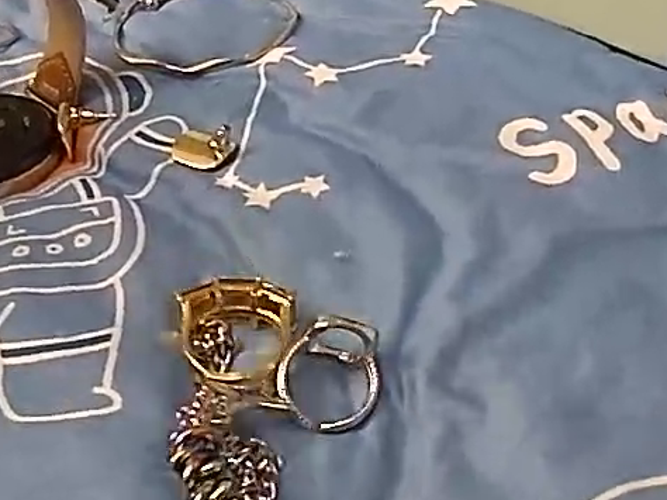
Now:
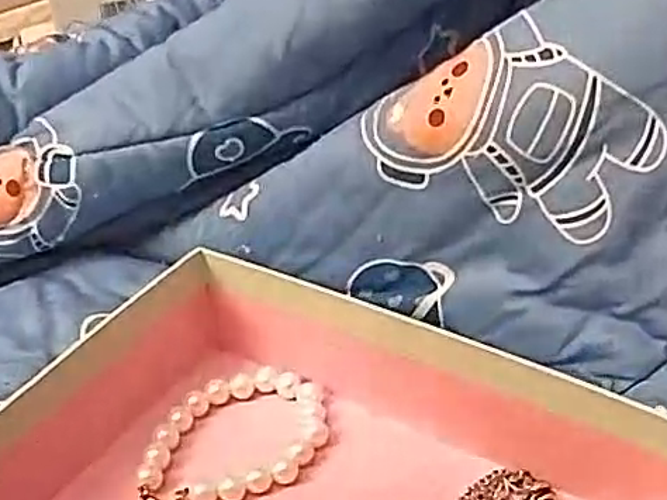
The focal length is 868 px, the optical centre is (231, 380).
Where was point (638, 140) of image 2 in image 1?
out of view
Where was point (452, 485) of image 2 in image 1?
out of view
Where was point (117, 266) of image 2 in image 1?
out of view
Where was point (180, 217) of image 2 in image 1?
out of view
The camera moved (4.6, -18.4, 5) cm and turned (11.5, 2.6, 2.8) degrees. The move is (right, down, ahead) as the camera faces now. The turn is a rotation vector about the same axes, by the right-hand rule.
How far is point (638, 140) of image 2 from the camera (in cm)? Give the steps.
In image 1: out of view, so can't triangulate
Depth ≈ 25.8 cm
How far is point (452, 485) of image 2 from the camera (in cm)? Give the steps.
In image 1: out of view, so can't triangulate
Depth ≈ 27.7 cm
